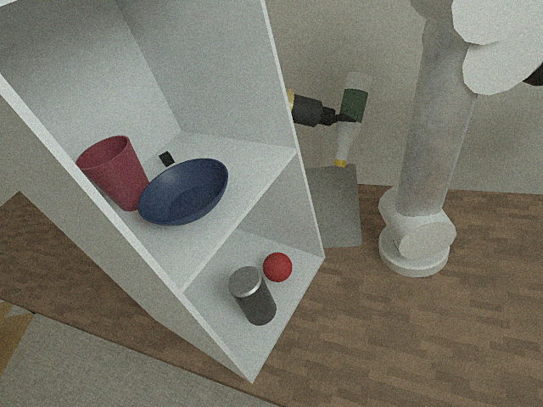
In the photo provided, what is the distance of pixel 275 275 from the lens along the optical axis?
0.69 meters

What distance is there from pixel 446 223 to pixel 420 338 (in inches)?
8.25

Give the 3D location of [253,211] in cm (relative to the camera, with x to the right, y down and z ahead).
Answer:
(-4.3, 1.9, 76.7)

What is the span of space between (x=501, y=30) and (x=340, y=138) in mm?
477

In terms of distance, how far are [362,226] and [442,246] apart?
20.4 centimetres

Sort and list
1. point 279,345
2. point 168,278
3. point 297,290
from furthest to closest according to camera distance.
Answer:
point 297,290
point 279,345
point 168,278

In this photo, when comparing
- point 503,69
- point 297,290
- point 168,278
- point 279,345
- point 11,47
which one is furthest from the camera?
point 297,290

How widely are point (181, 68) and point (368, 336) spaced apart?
0.58 m

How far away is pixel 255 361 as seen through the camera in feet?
2.02

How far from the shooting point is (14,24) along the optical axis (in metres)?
0.43

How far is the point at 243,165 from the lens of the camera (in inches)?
21.31

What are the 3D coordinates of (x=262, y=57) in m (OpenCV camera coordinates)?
(-0.012, -0.201, 0.448)

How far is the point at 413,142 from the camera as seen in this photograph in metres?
0.51

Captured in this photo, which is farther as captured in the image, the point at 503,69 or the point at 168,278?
the point at 503,69

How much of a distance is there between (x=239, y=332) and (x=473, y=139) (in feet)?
2.80

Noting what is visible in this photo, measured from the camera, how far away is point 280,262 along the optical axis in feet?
2.27

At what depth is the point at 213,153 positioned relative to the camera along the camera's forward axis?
594 millimetres

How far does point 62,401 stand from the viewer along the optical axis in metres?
1.48

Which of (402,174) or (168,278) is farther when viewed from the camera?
(402,174)

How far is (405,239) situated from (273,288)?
29.7 cm

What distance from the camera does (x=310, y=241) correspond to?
0.72m

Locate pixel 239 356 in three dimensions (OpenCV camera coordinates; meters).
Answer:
(-0.061, 0.295, 0.629)
